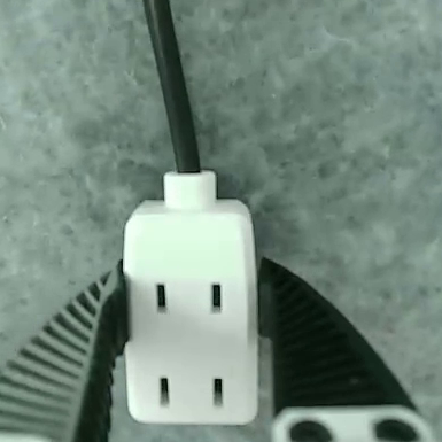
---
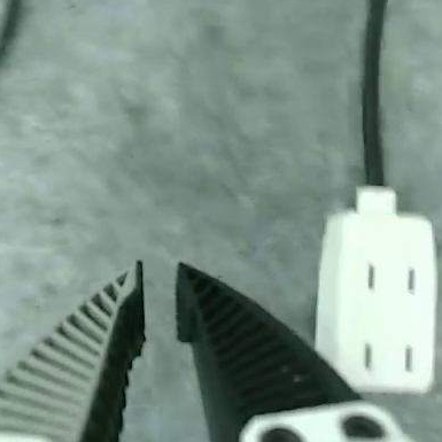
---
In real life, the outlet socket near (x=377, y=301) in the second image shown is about 2.4 inches long.
